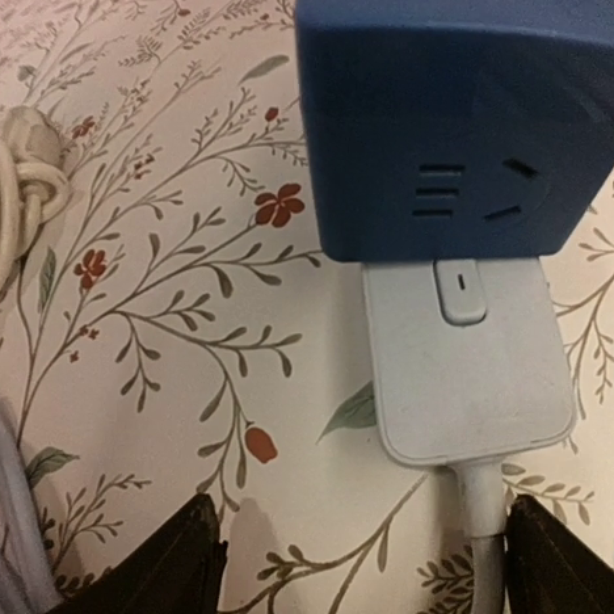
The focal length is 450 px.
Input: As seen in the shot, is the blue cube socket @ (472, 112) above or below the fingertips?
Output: above
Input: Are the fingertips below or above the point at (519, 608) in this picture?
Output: above
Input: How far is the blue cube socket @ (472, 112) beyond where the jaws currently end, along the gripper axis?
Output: 0.007 m
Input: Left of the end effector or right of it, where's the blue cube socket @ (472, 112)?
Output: right
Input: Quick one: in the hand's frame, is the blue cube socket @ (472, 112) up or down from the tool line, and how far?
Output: up by 0.085 m
